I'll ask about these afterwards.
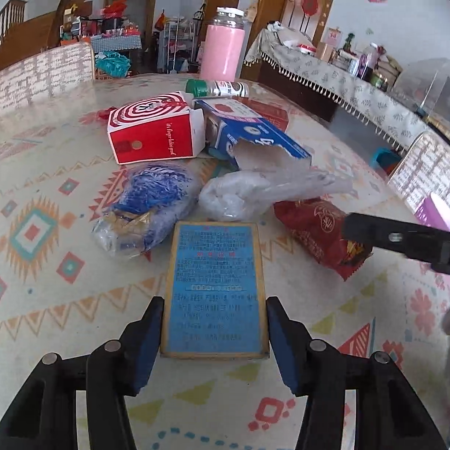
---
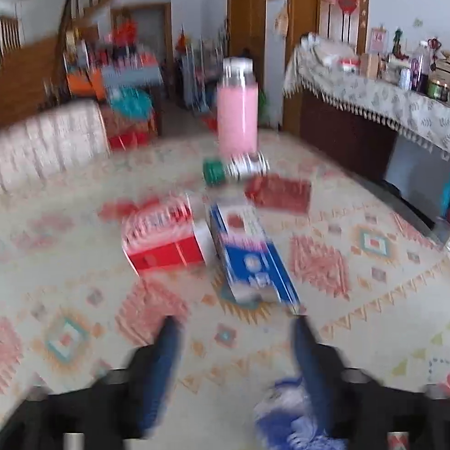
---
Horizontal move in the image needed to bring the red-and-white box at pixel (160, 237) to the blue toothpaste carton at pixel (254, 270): right.
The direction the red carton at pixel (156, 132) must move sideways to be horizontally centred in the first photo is right.
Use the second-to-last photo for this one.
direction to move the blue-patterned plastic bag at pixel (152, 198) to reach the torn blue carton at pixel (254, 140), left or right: right
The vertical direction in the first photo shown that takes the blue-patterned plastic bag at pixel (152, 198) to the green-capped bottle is up.
